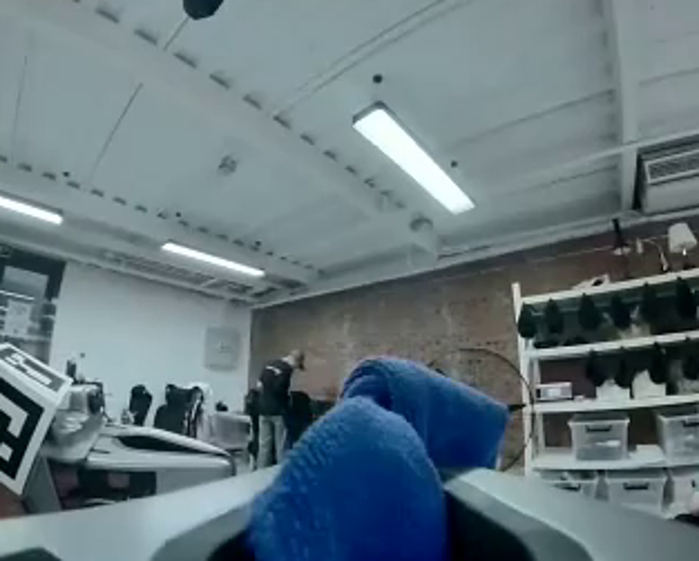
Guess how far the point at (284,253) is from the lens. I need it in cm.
about 435.0 cm
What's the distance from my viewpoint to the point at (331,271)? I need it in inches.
about 190.2 in
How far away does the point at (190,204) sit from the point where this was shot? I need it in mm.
about 3212 mm
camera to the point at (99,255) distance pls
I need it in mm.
about 3978 mm
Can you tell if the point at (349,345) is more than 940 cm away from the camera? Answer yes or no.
no
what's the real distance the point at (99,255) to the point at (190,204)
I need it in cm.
about 193.0 cm
